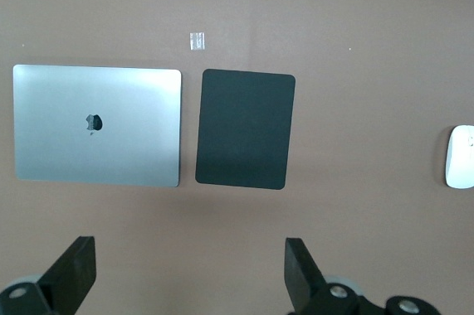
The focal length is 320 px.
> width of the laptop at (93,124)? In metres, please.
Looks like 0.209 metres.
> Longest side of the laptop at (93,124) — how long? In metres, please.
Estimated 0.303 metres.
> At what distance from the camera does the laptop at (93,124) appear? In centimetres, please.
57.3 centimetres, roughly.
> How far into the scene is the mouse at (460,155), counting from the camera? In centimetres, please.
About 55.1 centimetres from the camera.
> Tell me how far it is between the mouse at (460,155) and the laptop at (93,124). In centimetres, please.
~64.3 centimetres
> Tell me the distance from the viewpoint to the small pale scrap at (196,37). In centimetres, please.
I'd say 56.0 centimetres.
